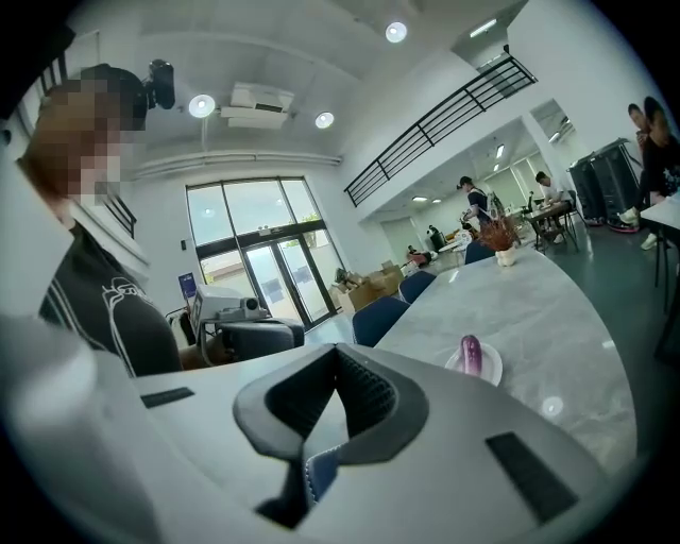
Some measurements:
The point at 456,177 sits 396.6 centimeters from the camera.
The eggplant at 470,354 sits 27.6 centimeters from the camera.
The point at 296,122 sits 362.1 centimeters from the camera.
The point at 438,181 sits 395.6 centimeters from the camera.
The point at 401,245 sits 642.0 centimeters from the camera.
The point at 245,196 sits 387.1 centimeters from the camera.
